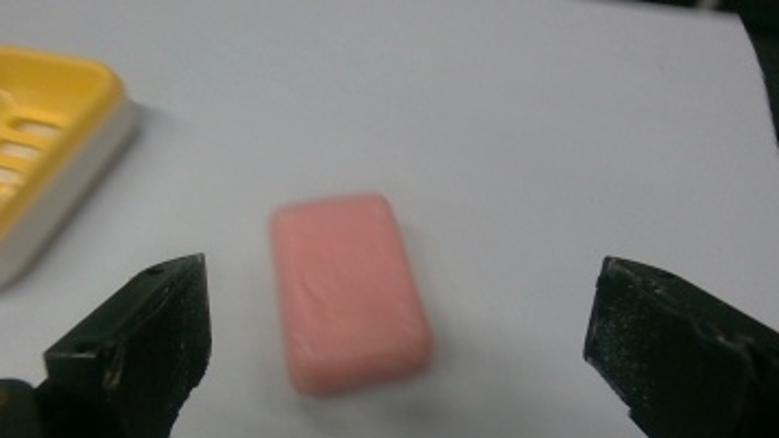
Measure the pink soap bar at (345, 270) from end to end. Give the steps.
Real size ≈ 7.6 cm
Endpoints: (334, 200), (365, 385)
Size in the image = sqrt((365 - 334)^2 + (385 - 200)^2) = 188 px
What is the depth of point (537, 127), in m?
0.271
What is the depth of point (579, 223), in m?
0.231
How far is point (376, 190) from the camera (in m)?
0.243
